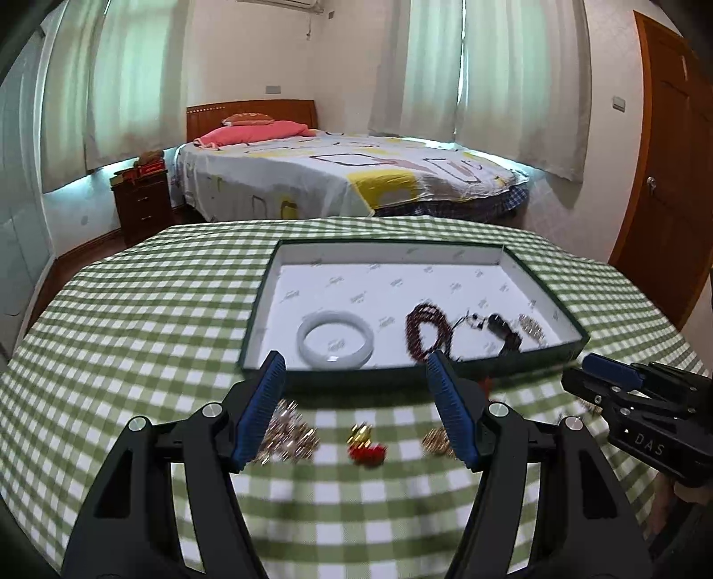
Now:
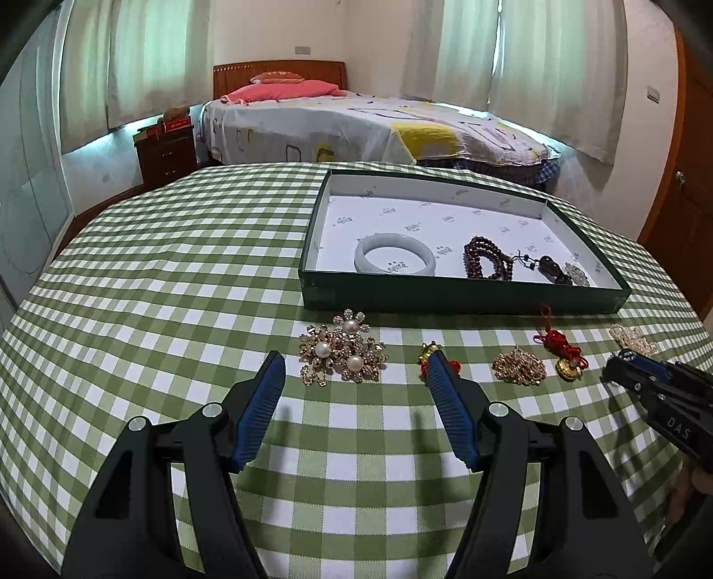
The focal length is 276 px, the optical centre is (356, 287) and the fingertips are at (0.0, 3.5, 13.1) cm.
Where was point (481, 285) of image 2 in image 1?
[411, 368]
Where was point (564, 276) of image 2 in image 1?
[513, 334]
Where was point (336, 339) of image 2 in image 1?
[274, 426]
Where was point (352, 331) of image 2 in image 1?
[286, 420]
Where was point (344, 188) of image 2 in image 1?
[294, 258]
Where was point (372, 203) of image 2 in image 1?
[320, 272]
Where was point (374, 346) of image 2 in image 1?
[308, 431]
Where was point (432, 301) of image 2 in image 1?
[367, 382]
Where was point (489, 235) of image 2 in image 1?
[436, 298]
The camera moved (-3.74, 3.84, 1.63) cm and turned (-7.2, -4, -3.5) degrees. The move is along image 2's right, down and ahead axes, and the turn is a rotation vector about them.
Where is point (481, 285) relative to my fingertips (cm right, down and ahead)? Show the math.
In image 1: (411, 368)
Lens distortion: too large to triangulate
Estimated depth: about 17.2 cm
Right of the camera: about 8.3 cm
Down from the camera: about -0.1 cm
Offset = (right, down, depth) - fingertips = (8.3, -0.1, 17.2) - (0.0, 3.5, 13.1) = (8.3, -3.6, 4.1) cm
Between the fingers? no
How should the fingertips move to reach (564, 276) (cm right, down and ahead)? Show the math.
In image 1: (513, 334)
Lens distortion: too large to triangulate
Estimated depth: about 22.2 cm
Right of the camera: about 21.2 cm
Down from the camera: about -1.1 cm
Offset = (right, down, depth) - fingertips = (21.2, -1.1, 22.2) - (0.0, 3.5, 13.1) = (21.2, -4.6, 9.1) cm
Between the fingers? no
